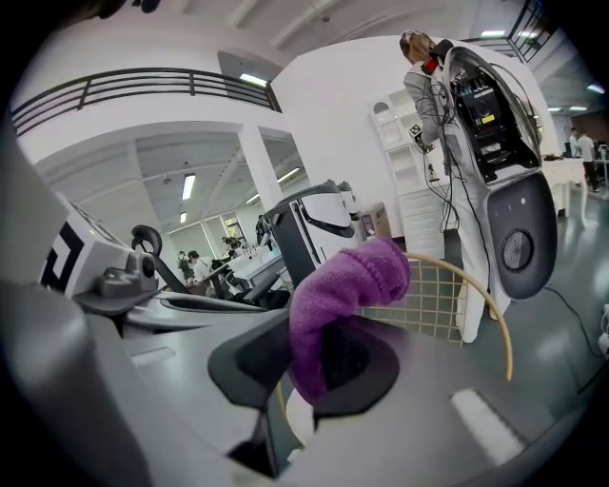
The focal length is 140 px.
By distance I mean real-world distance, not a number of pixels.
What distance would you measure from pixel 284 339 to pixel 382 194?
210.2 cm

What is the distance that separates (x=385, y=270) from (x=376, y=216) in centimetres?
157.2

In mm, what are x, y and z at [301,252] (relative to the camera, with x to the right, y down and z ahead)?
(-39, 94, 1212)

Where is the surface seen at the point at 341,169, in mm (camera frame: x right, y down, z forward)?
(529, -1076, 1989)

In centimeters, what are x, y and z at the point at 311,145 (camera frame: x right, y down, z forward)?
(9.7, -161.2, 213.4)

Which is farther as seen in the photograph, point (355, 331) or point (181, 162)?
point (181, 162)

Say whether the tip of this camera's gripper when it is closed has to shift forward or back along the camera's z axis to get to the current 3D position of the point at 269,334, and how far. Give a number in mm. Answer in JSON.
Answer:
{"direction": "back", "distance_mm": 35}

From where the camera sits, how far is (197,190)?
3.514 meters

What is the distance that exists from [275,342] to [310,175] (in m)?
2.607

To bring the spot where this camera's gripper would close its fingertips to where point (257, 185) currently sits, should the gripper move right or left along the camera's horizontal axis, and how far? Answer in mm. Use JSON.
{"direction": "left", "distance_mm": 667}

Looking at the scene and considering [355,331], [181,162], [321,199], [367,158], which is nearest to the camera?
[355,331]

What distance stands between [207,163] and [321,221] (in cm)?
311.7

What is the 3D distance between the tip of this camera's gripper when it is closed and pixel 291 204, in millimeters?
1078

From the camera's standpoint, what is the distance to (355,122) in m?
1.573

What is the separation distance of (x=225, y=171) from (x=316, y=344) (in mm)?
4281

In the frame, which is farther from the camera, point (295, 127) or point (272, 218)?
point (295, 127)

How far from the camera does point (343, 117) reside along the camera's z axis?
1640mm

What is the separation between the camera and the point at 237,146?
8.175 ft

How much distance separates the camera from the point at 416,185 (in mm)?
1407

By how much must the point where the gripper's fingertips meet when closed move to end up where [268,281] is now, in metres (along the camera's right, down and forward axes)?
(-0.189, 0.157, 0.627)

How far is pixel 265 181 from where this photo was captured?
1.761 m

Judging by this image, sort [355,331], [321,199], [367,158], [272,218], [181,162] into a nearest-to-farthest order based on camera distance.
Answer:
[355,331] → [321,199] → [272,218] → [367,158] → [181,162]

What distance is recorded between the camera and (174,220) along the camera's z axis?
4.237 m

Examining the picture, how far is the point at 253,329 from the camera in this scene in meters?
0.066

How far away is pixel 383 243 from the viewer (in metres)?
0.088

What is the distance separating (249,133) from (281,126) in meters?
0.781

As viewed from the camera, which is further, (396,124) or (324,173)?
(324,173)
